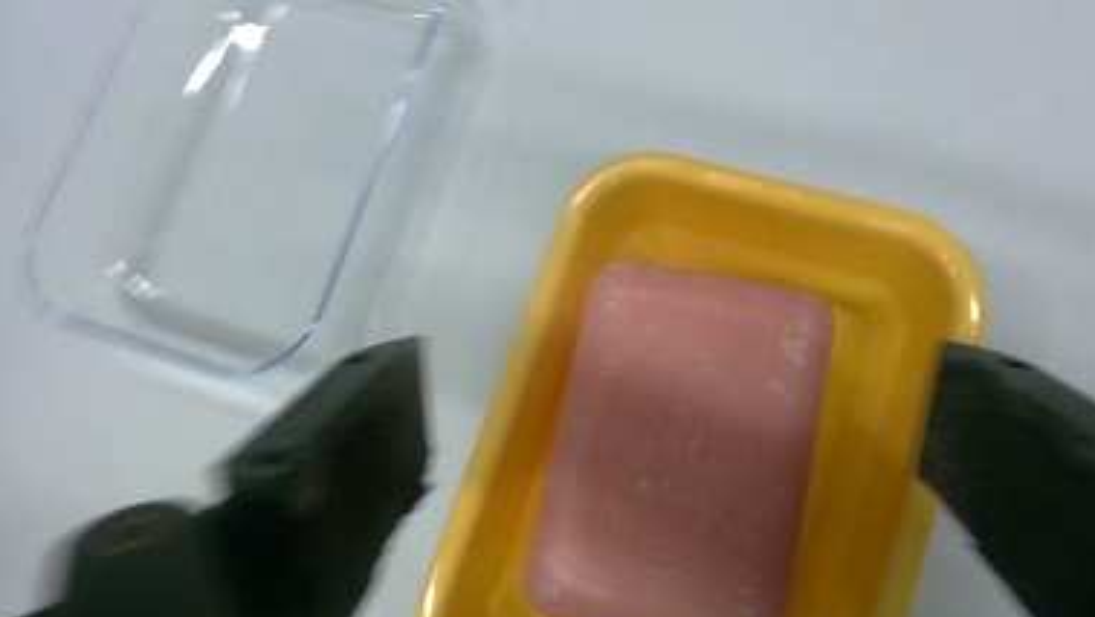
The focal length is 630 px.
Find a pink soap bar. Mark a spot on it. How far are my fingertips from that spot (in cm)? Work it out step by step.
Where the fingertips would meet: at (659, 395), depth ≈ 11.2 cm
Pink soap bar: at (659, 563), depth ≈ 11.9 cm
Forward = object depth - fingertip depth = 11.9 - 11.2 = 0.7 cm
Right of the fingertips ≈ 0.1 cm
Down from the fingertips ≈ 3.2 cm
Total distance = √(forward² + right² + down²) = √(0.7² + 0.1² + 3.2²) = 3.3 cm
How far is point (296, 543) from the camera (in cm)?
6.2
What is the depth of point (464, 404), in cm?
17.5
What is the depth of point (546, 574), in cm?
12.3
